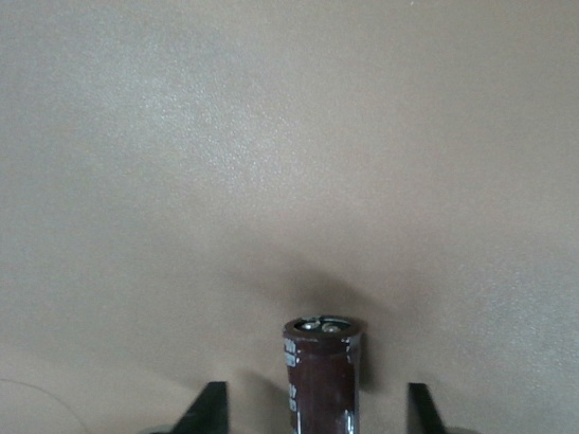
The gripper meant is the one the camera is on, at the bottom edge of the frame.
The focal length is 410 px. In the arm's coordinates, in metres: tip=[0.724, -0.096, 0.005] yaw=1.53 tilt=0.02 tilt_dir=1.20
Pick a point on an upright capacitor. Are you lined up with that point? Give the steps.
Upright capacitor: pixel (323, 418)
Going straight down, the gripper lands at: (316, 413)
Gap right in the picture ~ 0.004 m
Gap up in the picture ~ 0.008 m
Picture right, in the arm's axes = (cos(yaw), sin(yaw)) = (cos(1.53), sin(1.53)) = (0.041, 0.999)
Picture up, in the arm's axes = (-sin(yaw), cos(yaw)) = (-0.999, 0.041)
Move = gap right * picture right + gap up * picture up = 0.004 * (0.041, 0.999) + 0.008 * (-0.999, 0.041) = (-0.008, 0.004) m
New position = tip + move = (0.724, -0.096) + (-0.008, 0.004) = (0.716, -0.092) m
Distance to move = sqrt((-0.008)**2 + 0.004**2) = 0.009 m
Lined up (within 0.02 m)? 0.009 < 0.02, so yes
